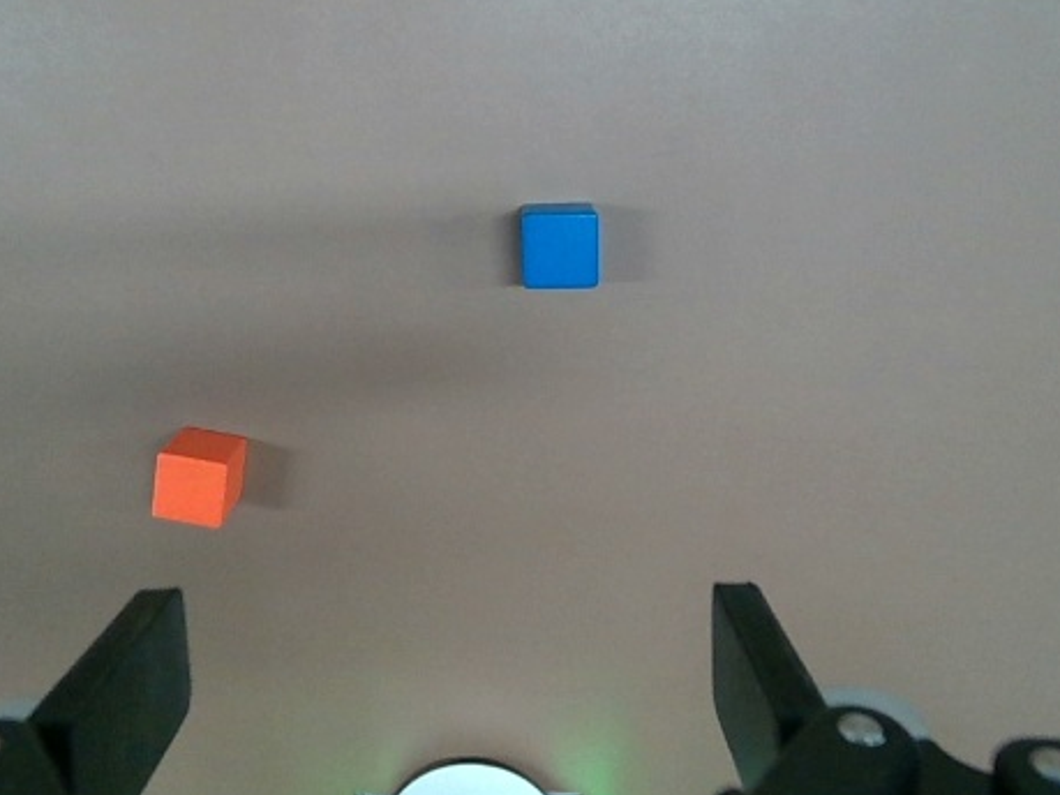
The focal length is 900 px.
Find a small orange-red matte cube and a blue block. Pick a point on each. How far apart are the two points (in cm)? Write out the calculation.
Small orange-red matte cube: at (204, 465), depth ≈ 61.6 cm
Blue block: at (557, 234), depth ≈ 57.8 cm
Difference across the image ≈ 28.9 cm
Depth difference = 61.6 - 57.8 = 3.8 cm
Total distance = √(difference across the image² + depth difference²) = √(28.9² + 3.8²) = 29.1 cm
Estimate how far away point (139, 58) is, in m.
0.605
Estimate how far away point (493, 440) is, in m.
0.659
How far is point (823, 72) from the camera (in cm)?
59.9
